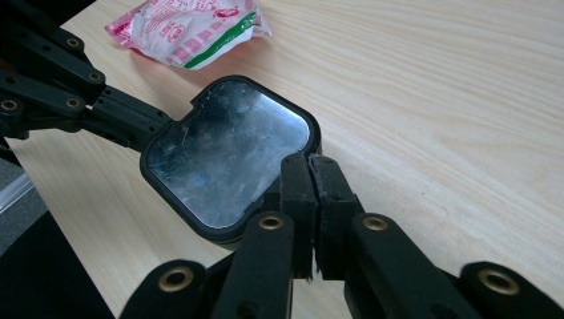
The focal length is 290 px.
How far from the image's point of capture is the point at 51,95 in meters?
0.135

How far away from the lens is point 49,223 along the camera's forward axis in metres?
0.292

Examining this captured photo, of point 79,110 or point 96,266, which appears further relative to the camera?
point 96,266

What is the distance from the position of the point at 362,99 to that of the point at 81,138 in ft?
0.897

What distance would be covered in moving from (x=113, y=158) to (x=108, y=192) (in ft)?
0.111

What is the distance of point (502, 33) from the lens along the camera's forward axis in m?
0.246

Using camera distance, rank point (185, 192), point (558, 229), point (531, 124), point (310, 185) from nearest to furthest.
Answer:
point (310, 185) < point (185, 192) < point (558, 229) < point (531, 124)

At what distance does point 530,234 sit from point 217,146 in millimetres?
187

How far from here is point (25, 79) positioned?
5.21 inches

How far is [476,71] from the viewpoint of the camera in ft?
0.761

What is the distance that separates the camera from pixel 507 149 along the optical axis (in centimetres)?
19.7

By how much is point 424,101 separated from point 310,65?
10.6 cm

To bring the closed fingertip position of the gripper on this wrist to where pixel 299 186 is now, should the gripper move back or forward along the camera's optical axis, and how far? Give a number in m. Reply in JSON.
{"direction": "back", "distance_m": 0.030}

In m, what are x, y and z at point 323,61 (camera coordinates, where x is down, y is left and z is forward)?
(-0.092, -0.040, 0.271)

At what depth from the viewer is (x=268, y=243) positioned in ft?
0.207

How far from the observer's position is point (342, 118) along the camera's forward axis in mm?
236

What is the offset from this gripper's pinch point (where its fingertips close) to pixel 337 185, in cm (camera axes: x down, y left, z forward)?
(0.1, -0.7, -2.9)

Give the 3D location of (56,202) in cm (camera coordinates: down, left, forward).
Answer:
(3.9, 20.0, 25.5)

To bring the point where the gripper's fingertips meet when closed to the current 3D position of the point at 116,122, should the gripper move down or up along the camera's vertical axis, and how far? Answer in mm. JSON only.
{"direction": "up", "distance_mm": 25}

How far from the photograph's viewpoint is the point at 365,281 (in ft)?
0.216

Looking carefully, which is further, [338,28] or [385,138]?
[338,28]

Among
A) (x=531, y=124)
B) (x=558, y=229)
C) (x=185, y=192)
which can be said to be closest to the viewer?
(x=185, y=192)

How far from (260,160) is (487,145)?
0.569ft

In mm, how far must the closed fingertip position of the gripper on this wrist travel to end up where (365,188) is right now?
105

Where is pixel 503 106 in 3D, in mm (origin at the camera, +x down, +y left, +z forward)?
(-39, -165, 212)

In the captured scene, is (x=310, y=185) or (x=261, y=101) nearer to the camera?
(x=310, y=185)

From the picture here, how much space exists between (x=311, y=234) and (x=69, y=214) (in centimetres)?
25.4
